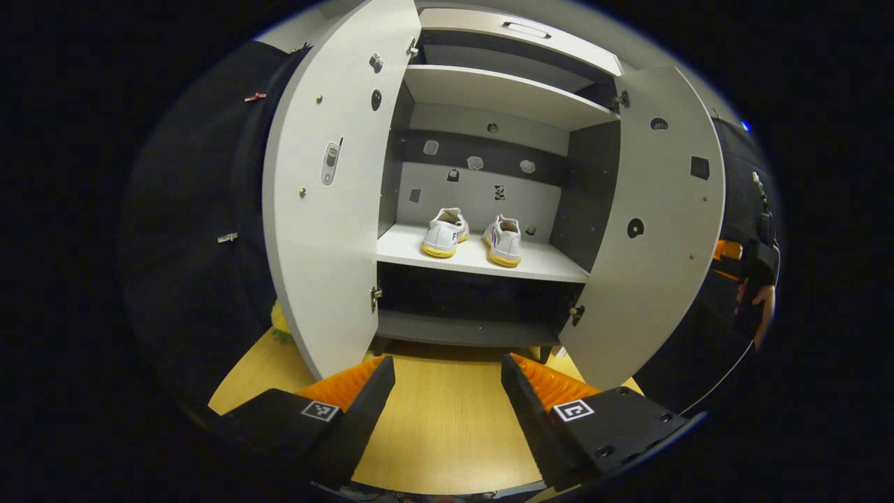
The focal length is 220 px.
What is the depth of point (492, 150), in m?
0.546
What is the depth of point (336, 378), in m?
0.099
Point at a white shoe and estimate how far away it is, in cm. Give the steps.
Location: (448, 228)
Edge pixels: (430, 220), (457, 243)
Apparent size = sqrt((457 - 430)^2 + (243 - 220)^2) = 35 px
Real size: about 7.0 cm
Distance from the camera = focal length * real size / apparent size = 220 * 7.0 / 35 = 44.0 cm
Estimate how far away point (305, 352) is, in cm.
18.0
